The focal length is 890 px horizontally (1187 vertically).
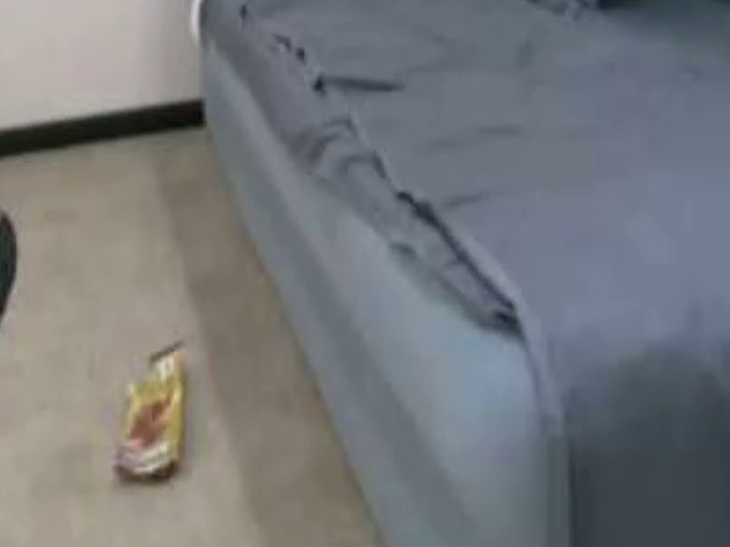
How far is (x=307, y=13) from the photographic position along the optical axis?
123.7 cm

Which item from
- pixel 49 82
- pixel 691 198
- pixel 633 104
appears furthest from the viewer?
pixel 49 82

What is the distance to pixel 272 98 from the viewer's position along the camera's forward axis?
1.06 metres

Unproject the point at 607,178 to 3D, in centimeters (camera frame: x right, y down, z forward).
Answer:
(20.0, -6.0, 74.8)

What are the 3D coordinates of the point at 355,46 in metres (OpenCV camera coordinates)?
(-0.015, -0.213, 1.091)

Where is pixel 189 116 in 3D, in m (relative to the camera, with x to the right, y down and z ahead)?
(-0.397, -0.263, 1.927)

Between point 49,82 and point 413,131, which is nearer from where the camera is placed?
point 413,131

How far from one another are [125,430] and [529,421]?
2.119 ft

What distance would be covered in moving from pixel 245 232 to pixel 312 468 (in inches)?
22.13

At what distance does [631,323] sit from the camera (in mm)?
562

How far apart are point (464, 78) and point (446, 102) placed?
7.8cm

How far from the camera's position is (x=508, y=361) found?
56.5 cm

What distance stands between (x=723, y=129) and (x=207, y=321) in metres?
0.72

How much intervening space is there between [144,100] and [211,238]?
519 millimetres

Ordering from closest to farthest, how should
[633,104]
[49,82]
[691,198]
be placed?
1. [691,198]
2. [633,104]
3. [49,82]

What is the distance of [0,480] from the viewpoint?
0.98 m

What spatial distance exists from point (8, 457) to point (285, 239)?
15.45 inches

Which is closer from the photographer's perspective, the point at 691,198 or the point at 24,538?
the point at 691,198

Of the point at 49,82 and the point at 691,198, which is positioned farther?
the point at 49,82

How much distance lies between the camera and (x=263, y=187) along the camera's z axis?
120.5 centimetres

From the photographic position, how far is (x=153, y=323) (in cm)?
126.3

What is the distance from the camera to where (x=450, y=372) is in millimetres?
612

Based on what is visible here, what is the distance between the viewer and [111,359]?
118.5 centimetres
